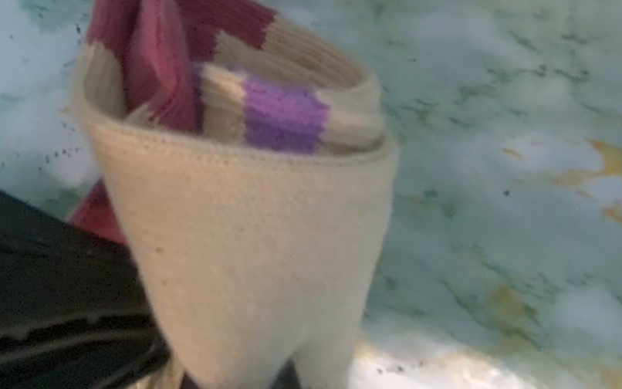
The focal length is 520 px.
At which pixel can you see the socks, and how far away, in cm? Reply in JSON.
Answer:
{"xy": [234, 197], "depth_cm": 7.6}

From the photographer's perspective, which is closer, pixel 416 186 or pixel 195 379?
pixel 195 379

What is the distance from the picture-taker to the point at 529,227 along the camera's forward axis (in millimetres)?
125

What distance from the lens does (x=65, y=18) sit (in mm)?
132

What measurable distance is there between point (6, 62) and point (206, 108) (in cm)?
9.5

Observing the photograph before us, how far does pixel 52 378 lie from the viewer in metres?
0.11

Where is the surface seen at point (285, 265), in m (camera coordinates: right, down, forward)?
(-0.004, 0.009, 0.082)

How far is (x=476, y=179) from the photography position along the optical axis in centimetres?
12.4

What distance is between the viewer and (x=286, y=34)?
115 millimetres

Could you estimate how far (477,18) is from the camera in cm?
11.6

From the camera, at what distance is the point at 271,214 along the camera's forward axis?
0.255 feet

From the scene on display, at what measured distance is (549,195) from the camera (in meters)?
0.12

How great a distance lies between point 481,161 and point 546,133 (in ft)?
0.04

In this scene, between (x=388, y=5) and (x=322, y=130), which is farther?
(x=388, y=5)

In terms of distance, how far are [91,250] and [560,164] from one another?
9.9 cm

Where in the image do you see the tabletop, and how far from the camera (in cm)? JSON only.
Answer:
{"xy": [568, 38], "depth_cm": 11.4}

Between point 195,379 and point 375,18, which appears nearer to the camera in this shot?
point 195,379

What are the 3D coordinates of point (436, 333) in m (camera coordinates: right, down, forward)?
(0.028, 0.029, 0.135)

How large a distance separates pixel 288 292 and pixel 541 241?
67 millimetres
